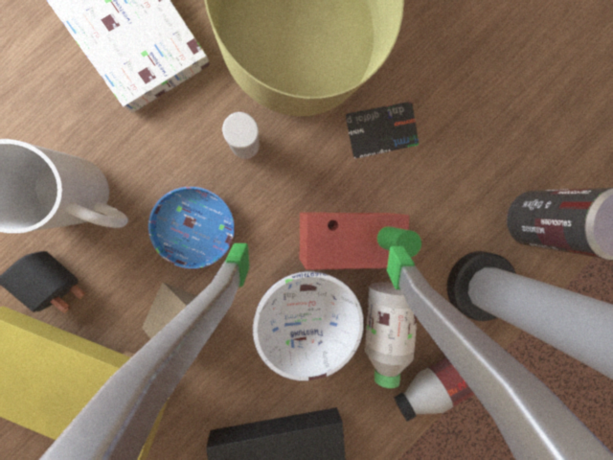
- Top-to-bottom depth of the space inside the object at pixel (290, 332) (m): 0.051 metres
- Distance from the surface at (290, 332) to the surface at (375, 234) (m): 0.158 metres
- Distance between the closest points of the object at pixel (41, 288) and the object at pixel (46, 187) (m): 0.031 metres
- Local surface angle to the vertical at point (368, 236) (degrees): 90 deg
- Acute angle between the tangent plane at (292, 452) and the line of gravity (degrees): 90 deg
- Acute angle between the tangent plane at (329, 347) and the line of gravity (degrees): 30 deg
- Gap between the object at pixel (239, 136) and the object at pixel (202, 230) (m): 0.049 metres
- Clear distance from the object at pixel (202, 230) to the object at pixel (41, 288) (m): 0.088 metres
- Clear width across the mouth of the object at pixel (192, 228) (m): 0.087 metres
